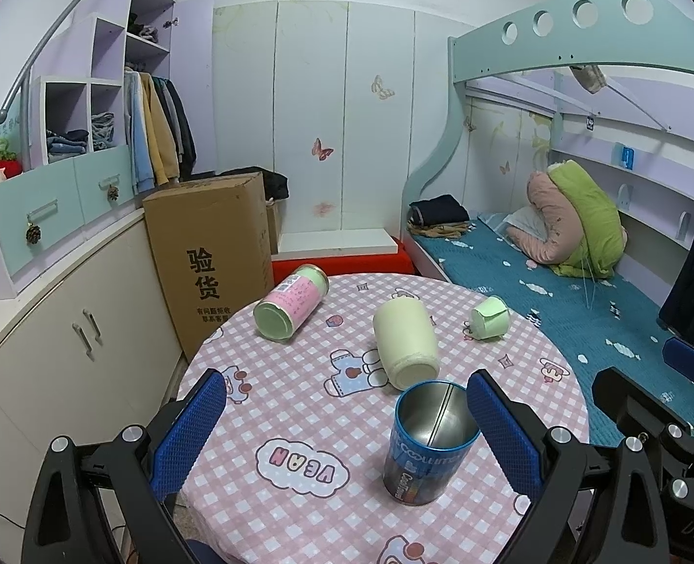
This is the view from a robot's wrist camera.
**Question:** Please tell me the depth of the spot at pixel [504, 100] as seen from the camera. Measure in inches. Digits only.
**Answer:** 59.4

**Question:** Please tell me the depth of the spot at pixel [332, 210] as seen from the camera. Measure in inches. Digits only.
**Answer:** 70.4

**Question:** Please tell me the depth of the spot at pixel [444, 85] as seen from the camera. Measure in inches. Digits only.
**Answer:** 58.3

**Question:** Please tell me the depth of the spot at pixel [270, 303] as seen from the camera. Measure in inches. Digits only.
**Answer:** 16.2

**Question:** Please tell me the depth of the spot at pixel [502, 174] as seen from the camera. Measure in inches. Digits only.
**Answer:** 70.0

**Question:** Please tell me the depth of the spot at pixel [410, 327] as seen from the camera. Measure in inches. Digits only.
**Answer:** 13.9

